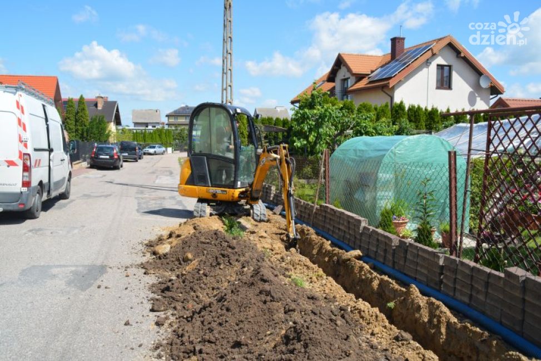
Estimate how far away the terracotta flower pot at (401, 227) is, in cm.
825.8
